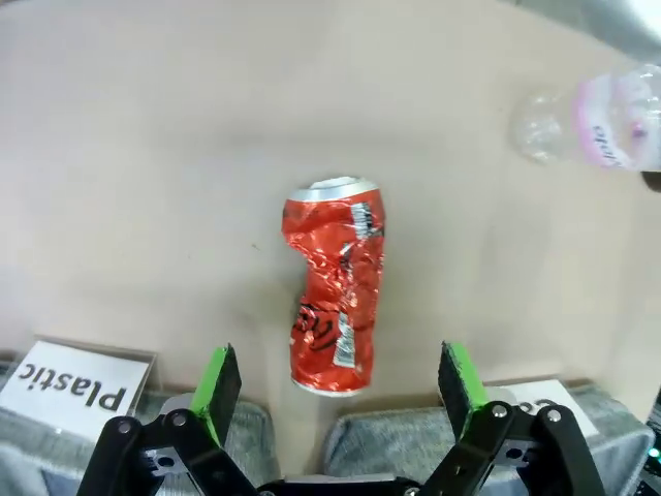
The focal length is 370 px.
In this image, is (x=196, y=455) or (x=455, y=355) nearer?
(x=196, y=455)

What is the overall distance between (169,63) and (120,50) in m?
0.04

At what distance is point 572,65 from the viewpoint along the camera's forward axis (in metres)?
0.23

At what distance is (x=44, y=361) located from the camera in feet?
0.72

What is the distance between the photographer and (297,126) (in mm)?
230

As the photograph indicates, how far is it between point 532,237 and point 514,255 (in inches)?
0.82

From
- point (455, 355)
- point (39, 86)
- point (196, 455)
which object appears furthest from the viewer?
point (39, 86)

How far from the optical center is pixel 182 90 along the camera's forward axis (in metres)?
0.22

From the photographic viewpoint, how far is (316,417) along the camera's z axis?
0.27 m

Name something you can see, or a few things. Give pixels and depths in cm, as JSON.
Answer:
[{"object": "red can", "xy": [336, 285], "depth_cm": 20.9}]

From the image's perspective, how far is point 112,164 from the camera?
0.22 m

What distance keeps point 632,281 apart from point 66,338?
0.50 m

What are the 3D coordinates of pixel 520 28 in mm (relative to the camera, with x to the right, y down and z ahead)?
(148, -177, 227)

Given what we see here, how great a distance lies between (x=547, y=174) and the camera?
24.6cm

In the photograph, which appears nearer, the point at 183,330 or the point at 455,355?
the point at 455,355

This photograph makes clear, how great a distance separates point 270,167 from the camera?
233mm

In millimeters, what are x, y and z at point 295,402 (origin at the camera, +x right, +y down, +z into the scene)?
(-26, 109, 261)

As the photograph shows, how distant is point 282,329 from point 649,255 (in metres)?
0.35
